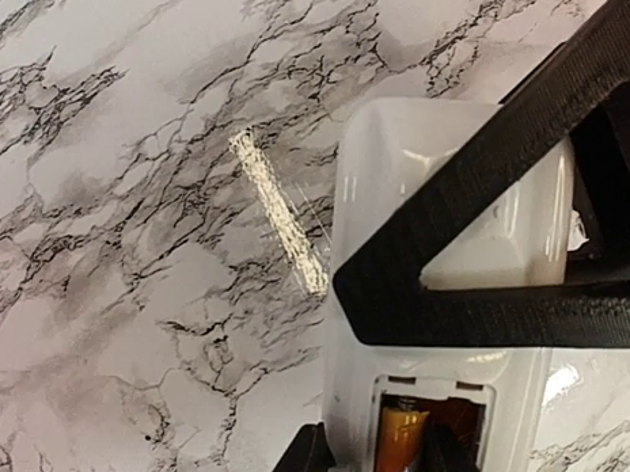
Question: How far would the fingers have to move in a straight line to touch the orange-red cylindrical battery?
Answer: 1.1 centimetres

